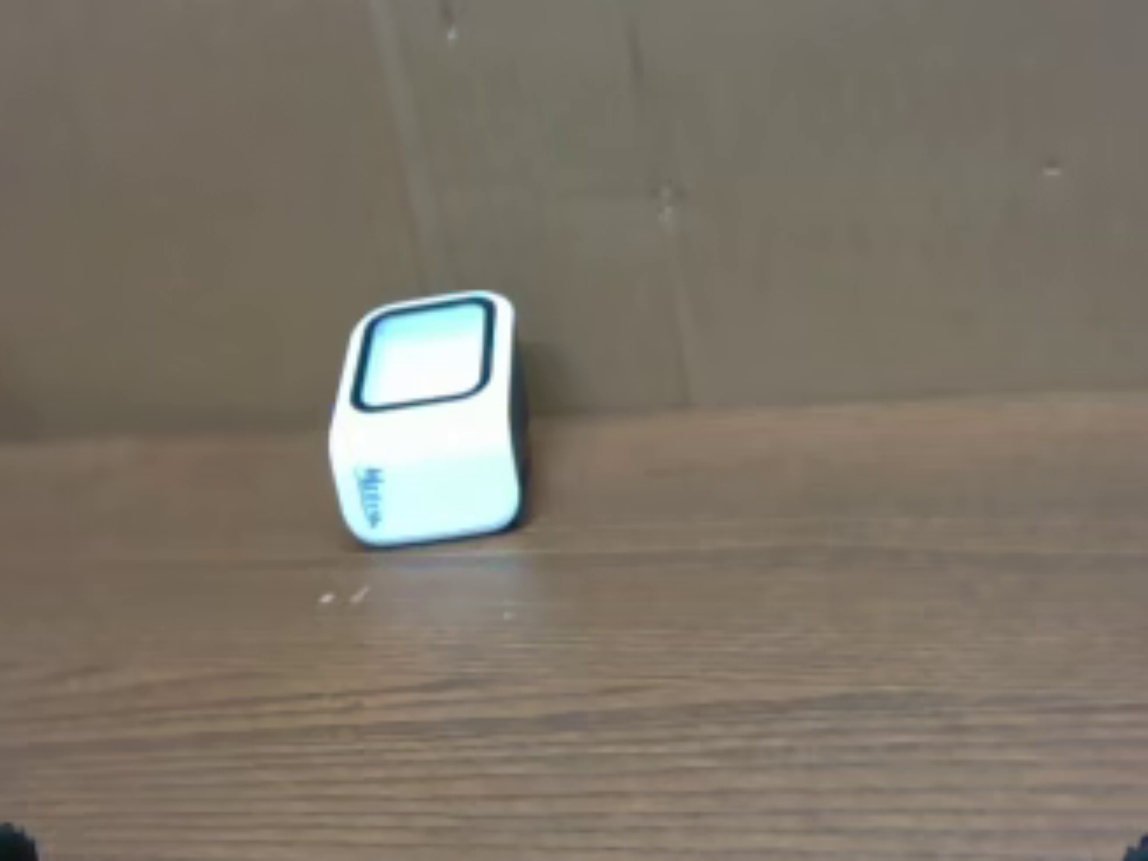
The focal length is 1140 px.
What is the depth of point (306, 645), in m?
0.494
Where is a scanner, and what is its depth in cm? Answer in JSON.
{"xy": [428, 418], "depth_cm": 54.4}
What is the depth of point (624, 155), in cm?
60.0
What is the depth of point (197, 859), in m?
0.382
